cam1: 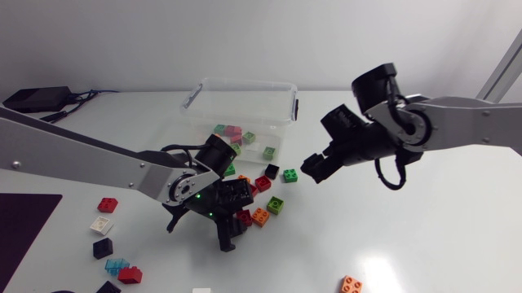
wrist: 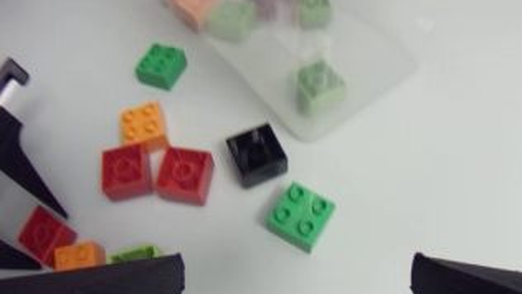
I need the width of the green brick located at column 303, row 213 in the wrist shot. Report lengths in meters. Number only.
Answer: 0.034
